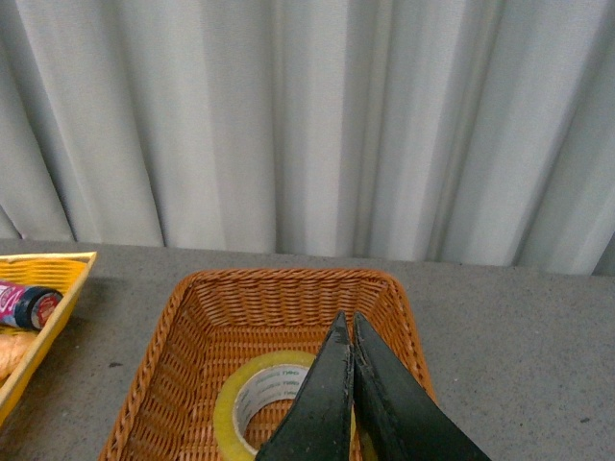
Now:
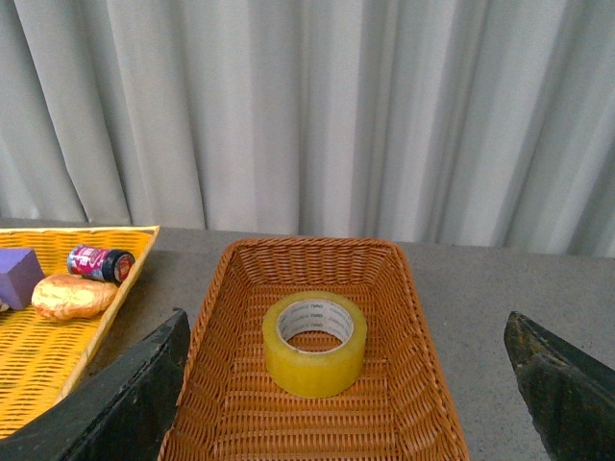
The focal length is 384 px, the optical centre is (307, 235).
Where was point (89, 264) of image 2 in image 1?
[0, 308]
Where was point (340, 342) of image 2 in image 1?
hidden
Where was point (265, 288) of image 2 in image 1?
[229, 333]
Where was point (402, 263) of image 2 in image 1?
[401, 305]
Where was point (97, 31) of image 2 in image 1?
out of view
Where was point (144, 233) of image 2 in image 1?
[77, 262]
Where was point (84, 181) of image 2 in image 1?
[7, 193]
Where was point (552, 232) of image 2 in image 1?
[578, 250]
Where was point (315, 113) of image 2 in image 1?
[291, 107]
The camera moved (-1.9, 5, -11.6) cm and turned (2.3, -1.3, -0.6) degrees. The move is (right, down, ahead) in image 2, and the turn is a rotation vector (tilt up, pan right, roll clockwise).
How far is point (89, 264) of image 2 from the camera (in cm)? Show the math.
Same point in image 1: (0, 308)
Lens distortion: small
Corrected for the turn = (0, 308) rotated by (-2.3, 1.3, 0.6) degrees = (11, 320)
Shift in x = 11 − 89 = -78 px
Pixels from centre = 11 − 307 = -296 px
Depth = (focal length × move right − pixels from centre × move ahead) ÷ shift = (384 × (-1.9) − (-296) × (-11.6)) ÷ (-78) = (-729.6 − 3433.6) ÷ (-78) = -4163.2 ÷ (-78) = 53.4 cm
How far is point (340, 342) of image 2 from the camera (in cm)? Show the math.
Same point in image 1: hidden, so can't triangulate
Depth by eye ≈ 45.5 cm
